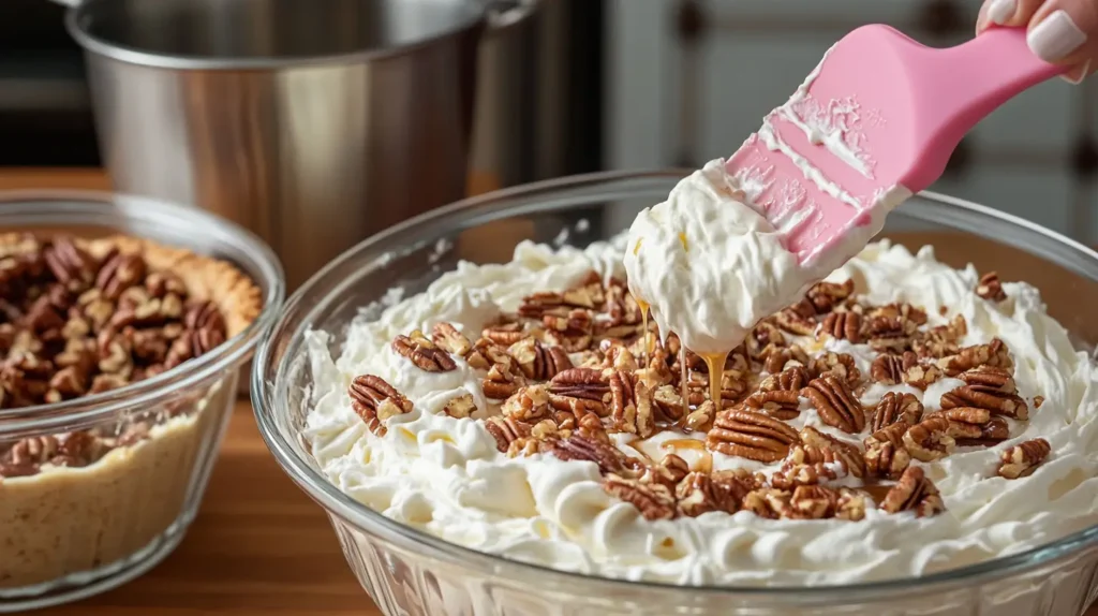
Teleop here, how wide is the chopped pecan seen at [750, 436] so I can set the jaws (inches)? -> 0.6 in, roughly.
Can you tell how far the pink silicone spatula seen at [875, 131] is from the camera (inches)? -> Roughly 28.4 in.
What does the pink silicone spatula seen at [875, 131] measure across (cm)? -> Around 5.8 cm across.
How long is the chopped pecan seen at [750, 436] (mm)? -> I'd put the chopped pecan seen at [750, 436] at 32 mm.
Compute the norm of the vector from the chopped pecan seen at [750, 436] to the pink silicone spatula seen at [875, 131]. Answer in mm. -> Around 121 mm, point to point.
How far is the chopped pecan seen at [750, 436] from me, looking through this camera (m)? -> Approximately 0.709 m.
